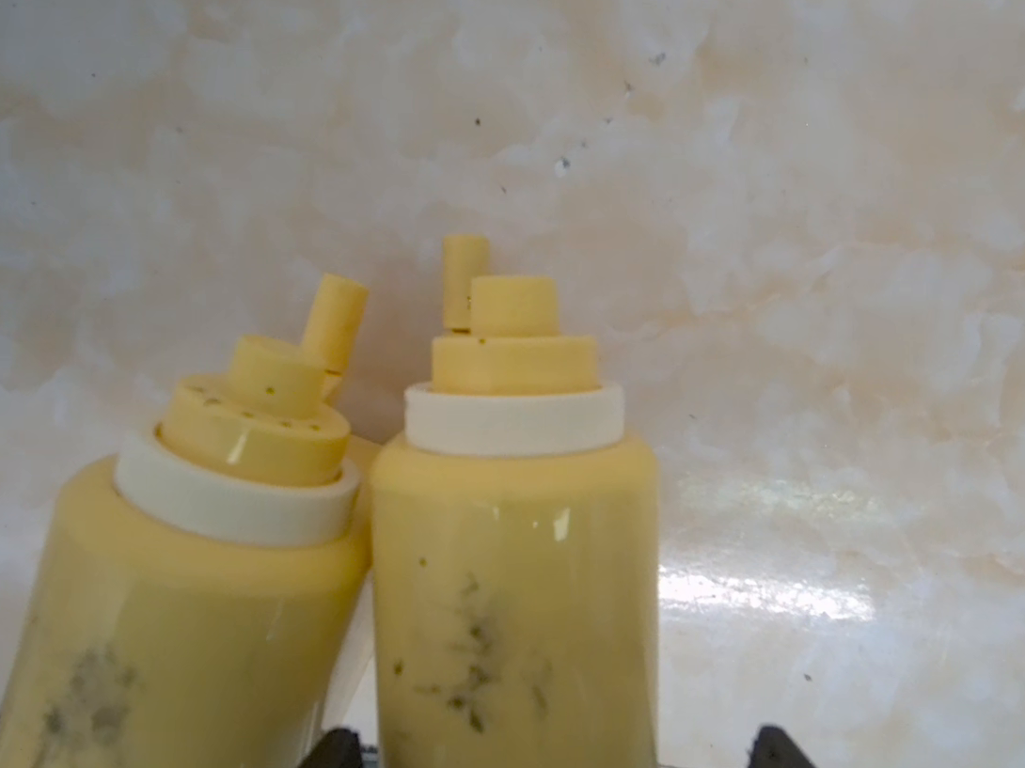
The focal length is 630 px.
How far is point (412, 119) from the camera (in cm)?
15.4
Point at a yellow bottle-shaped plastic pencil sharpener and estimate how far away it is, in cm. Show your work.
Pixel: (513, 478)
Edge pixels: (375, 569), (655, 569)
Span in the image = 655 - 375 = 280 px
Physical span ≈ 4.1 cm
Distance = focal length * physical span / span in the image = 630 * 4.1 / 280 = 9.2 cm
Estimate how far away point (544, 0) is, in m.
0.151
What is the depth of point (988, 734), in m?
0.183
